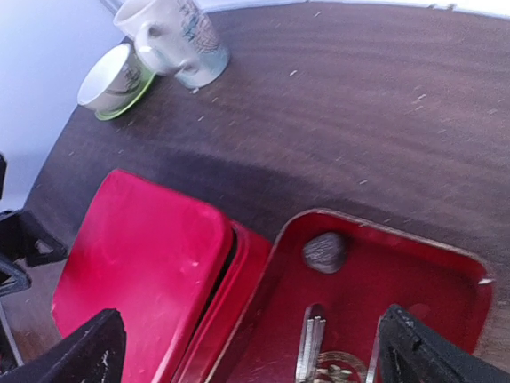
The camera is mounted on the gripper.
To face the cup seen at [179, 44] head-on, the arm should shift in its camera frame up.
Relative to the jaws, the side-to-side position of the shallow red tray seen at [434, 280] is 13.2cm right.
The side of the gripper that the cup seen at [179, 44] is on is the left.
The distance from the camera to the shallow red tray seen at [434, 280] is 17.6cm.
For the fingertips to be even with the cup seen at [179, 44], the arm must advance 28.9cm.
